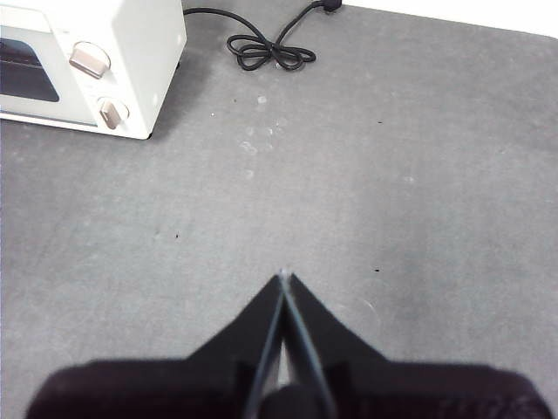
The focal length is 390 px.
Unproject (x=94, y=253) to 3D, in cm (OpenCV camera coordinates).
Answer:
(-22.3, 5.3, 46.0)

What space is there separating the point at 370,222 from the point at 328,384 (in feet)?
1.502

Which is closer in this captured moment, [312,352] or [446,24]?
[312,352]

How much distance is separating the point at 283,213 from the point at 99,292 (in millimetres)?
233

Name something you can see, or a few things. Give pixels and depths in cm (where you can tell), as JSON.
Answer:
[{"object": "cord", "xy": [266, 48]}, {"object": "oven", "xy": [87, 61], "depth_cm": 39.6}]

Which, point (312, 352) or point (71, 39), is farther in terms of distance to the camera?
point (71, 39)

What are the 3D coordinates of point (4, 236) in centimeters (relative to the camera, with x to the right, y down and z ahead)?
(-32.8, 3.3, 45.9)

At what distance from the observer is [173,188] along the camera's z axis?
513 millimetres

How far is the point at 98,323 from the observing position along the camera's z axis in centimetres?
42.1

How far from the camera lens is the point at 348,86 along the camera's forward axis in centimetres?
64.1

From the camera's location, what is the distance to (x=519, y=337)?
45.7 centimetres

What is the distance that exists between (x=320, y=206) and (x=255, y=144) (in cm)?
13.4

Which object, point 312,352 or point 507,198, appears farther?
point 507,198

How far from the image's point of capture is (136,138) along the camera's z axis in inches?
20.47

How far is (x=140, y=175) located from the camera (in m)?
0.519

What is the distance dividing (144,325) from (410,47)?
0.624 meters

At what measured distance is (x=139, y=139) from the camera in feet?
1.799

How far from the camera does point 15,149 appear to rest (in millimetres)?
521
